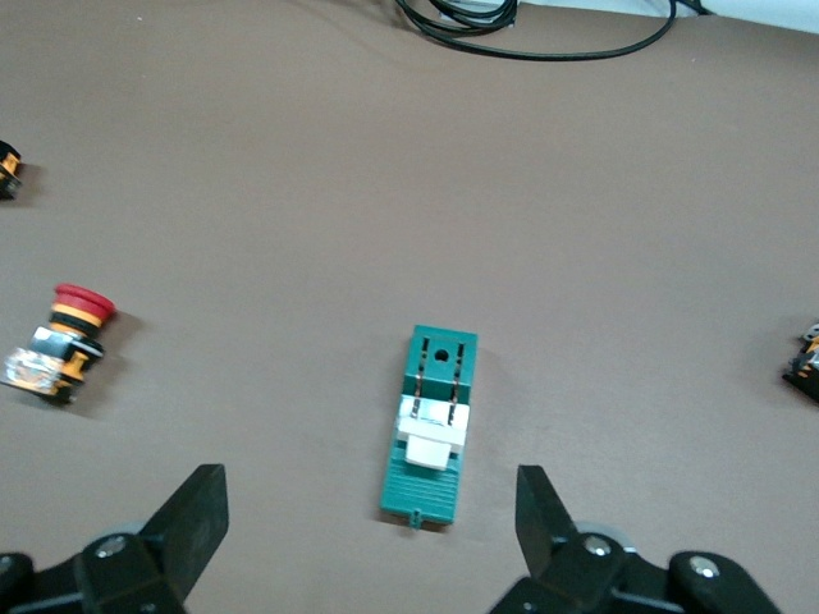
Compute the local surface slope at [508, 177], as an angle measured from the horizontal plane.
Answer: 0°.
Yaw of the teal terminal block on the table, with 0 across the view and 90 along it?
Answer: 79°.
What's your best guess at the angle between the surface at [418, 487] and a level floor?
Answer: 2°.
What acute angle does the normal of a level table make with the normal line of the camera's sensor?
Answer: 27°.
